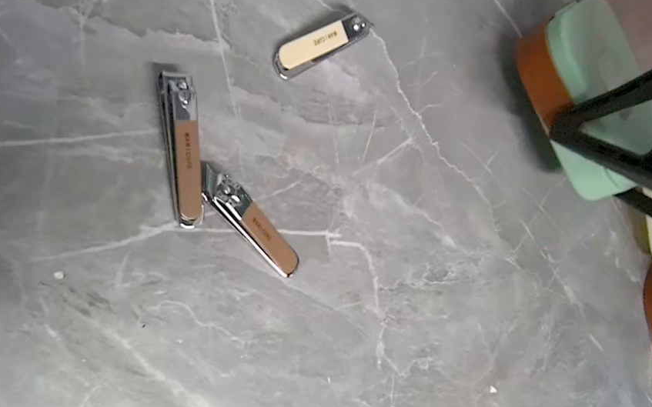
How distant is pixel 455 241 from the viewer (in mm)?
307

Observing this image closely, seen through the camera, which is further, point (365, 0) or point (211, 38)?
point (365, 0)

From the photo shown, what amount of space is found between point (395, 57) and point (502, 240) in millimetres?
128

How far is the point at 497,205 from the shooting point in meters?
0.337

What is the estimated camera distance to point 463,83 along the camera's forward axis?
32.8 centimetres

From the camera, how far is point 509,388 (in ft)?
1.066

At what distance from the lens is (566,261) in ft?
1.241

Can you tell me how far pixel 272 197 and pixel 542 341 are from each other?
0.222 metres

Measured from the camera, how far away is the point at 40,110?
7.07 inches

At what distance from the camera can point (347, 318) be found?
252 millimetres

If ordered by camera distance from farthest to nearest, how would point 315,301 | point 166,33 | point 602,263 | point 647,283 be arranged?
1. point 647,283
2. point 602,263
3. point 315,301
4. point 166,33

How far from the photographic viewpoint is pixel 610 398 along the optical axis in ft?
1.307

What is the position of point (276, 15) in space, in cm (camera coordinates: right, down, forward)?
(-2.5, -8.1, 24.9)

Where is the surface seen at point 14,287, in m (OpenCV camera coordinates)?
(-0.107, 0.027, 0.166)

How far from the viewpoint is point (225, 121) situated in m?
0.225

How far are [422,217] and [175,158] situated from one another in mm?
146

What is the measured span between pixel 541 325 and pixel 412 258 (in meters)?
0.127

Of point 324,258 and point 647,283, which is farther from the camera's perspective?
point 647,283

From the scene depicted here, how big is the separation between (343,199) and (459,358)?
0.116 meters

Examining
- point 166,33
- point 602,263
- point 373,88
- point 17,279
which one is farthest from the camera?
point 602,263

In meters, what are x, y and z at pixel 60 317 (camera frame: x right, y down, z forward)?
(-0.095, 0.038, 0.173)

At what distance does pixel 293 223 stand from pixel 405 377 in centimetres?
10.2

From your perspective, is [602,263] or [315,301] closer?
[315,301]
